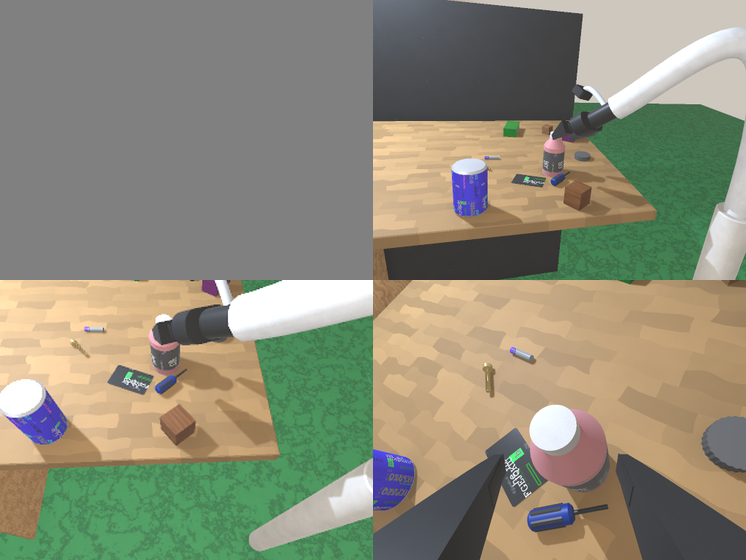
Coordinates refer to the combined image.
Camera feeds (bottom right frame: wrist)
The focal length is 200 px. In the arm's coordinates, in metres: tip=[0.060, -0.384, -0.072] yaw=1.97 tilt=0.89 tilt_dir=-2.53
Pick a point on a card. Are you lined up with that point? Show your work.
Card: pixel (517, 467)
Where the gripper would land if lowered straight down: (566, 466)
Error right in the image ≈ -0.086 m
Error up in the image ≈ 0.021 m
Image right, in the arm's axes = (cos(yaw), sin(yaw)) = (cos(1.97), sin(1.97)) = (-0.389, 0.921)
Image up, in the arm's axes = (-sin(yaw), cos(yaw)) = (-0.921, -0.389)
Move = error right × image right + error up × image up = -0.086 × (-0.389, 0.921) + 0.021 × (-0.921, -0.389) = (0.014, -0.087) m
Target = tip + move = (0.060, -0.384) + (0.014, -0.087) = (0.074, -0.471) m
Length of the move = √(0.014² + (-0.087)²) = 0.088 m
Lined up (within 0.02 m)? 0.088 ≥ 0.02, so no
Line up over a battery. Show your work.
Battery: pixel (521, 354)
Where the gripper would land if lowered straight down: (566, 466)
Error right in the image ≈ -0.089 m
Error up in the image ≈ 0.194 m
Image right, in the arm's axes = (cos(yaw), sin(yaw)) = (cos(1.97), sin(1.97)) = (-0.389, 0.921)
Image up, in the arm's axes = (-sin(yaw), cos(yaw)) = (-0.921, -0.389)
Move = error right × image right + error up × image up = -0.089 × (-0.389, 0.921) + 0.194 × (-0.921, -0.389) = (-0.144, -0.157) m
Target = tip + move = (0.060, -0.384) + (-0.144, -0.157) = (-0.084, -0.541) m
Length of the move = √((-0.144)² + (-0.157)²) = 0.213 m
Lined up already (within 0.02 m)? 0.213 ≥ 0.02, so no
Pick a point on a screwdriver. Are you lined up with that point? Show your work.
Screwdriver: pixel (556, 516)
Where the gripper would land if lowered straight down: (566, 466)
Error right in the image ≈ -0.028 m
Error up in the image ≈ -0.034 m
Image right, in the arm's axes = (cos(yaw), sin(yaw)) = (cos(1.97), sin(1.97)) = (-0.389, 0.921)
Image up, in the arm's axes = (-sin(yaw), cos(yaw)) = (-0.921, -0.389)
Move = error right × image right + error up × image up = -0.028 × (-0.389, 0.921) + (-0.034) × (-0.921, -0.389) = (0.042, -0.013) m
Target = tip + move = (0.060, -0.384) + (0.042, -0.013) = (0.102, -0.397) m
Length of the move = √(0.042² + (-0.013)²) = 0.044 m
Lined up (within 0.02 m)? 0.044 ≥ 0.02, so no
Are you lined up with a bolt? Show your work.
Bolt: pixel (488, 371)
Where the gripper would land if lowered straight down: (566, 466)
Error right in the image ≈ -0.145 m
Error up in the image ≈ 0.172 m
Image right, in the arm's axes = (cos(yaw), sin(yaw)) = (cos(1.97), sin(1.97)) = (-0.389, 0.921)
Image up, in the arm's axes = (-sin(yaw), cos(yaw)) = (-0.921, -0.389)
Move = error right × image right + error up × image up = -0.145 × (-0.389, 0.921) + 0.172 × (-0.921, -0.389) = (-0.102, -0.200) m
Target = tip + move = (0.060, -0.384) + (-0.102, -0.200) = (-0.042, -0.584) m
Length of the move = √((-0.102)² + (-0.200)²) = 0.225 m
Lined up (within 0.02 m)? 0.225 ≥ 0.02, so no
